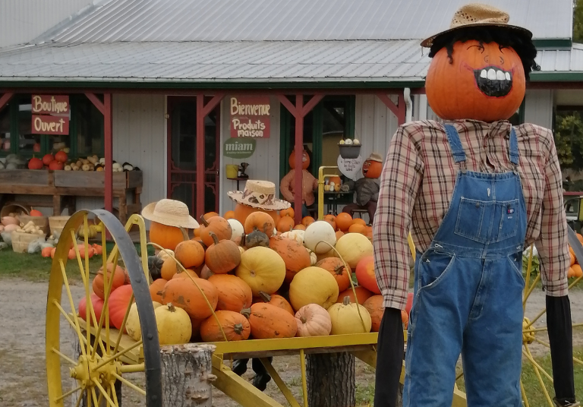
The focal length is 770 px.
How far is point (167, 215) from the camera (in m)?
5.293
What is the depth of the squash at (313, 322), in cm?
390.6
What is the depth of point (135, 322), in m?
3.639
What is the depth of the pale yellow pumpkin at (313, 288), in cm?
412.9
